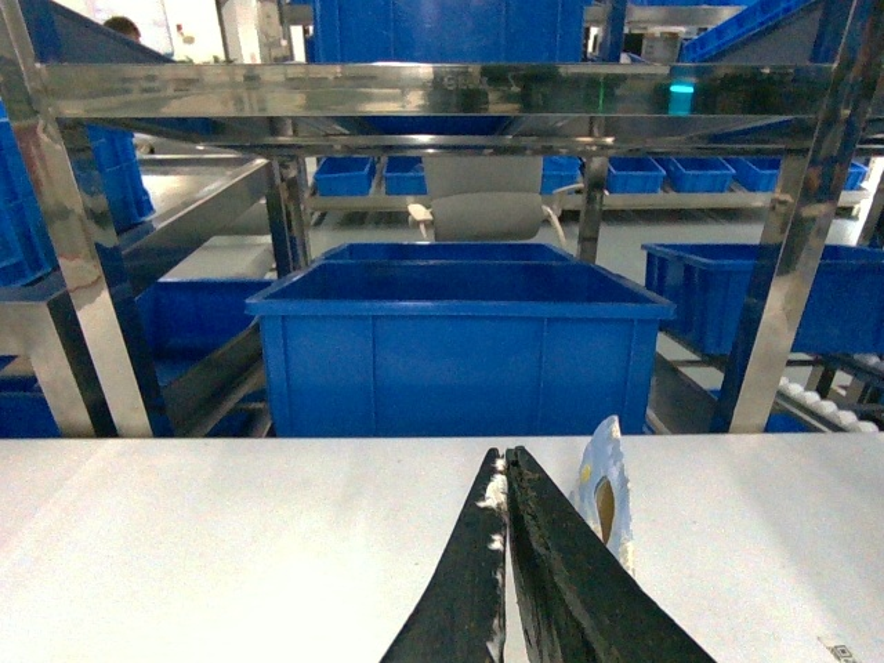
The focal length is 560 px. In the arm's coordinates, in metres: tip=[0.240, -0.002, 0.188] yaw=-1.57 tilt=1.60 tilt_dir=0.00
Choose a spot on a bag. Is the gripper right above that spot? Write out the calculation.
Bag: pixel (602, 485)
Going straight down, the gripper lands: below the image
Offset right in the image ≈ 0.076 m
Offset up in the image ≈ 0.164 m
Image right, in the arm's axes = (cos(yaw), sin(yaw)) = (cos(-1.57), sin(-1.57)) = (0.001, -1.000)
Image up, in the arm's axes = (-sin(yaw), cos(yaw)) = (1.000, 0.001)
Move = offset right · image right + offset up · image up = 0.076 · (0.001, -1.000) + 0.164 · (1.000, 0.001) = (0.164, -0.076) m
Target = tip + move = (0.240, -0.002) + (0.164, -0.076) = (0.404, -0.078) m
Distance to move = √(0.164² + (-0.076)²) = 0.181 m
Lined up (within 0.02 m)? 0.181 ≥ 0.02, so no
